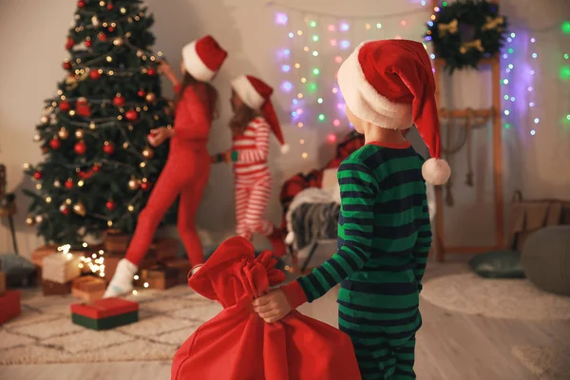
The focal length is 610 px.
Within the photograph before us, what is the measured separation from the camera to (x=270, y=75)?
4.40 m

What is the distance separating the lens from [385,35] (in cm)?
444

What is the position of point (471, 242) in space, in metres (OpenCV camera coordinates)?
(1.40, 0.39, 4.54)

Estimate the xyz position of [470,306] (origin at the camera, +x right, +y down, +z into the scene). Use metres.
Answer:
(0.97, 0.61, 3.18)

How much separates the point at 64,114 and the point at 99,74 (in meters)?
0.32

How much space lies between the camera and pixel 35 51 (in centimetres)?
424

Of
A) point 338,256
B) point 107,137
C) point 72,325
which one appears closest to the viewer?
point 338,256

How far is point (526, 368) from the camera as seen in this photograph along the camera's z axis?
7.72 ft

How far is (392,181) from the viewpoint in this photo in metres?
1.37

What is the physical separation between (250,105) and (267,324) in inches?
106

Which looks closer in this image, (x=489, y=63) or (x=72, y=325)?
(x=72, y=325)

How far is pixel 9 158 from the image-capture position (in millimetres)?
4238

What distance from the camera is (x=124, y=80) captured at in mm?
3600

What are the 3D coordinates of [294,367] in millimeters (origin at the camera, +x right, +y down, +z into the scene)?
(19, 368, 1262)

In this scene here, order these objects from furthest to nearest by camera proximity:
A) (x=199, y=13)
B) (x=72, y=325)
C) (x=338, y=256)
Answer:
(x=199, y=13) > (x=72, y=325) > (x=338, y=256)

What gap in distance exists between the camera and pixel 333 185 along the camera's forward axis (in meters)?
3.94

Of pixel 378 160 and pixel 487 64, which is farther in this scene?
pixel 487 64

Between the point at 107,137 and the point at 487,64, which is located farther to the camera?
the point at 487,64

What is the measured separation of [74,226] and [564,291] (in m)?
2.78

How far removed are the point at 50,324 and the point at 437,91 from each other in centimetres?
302

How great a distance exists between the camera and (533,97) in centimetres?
451

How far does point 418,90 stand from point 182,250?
335 cm

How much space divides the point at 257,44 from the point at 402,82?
314cm
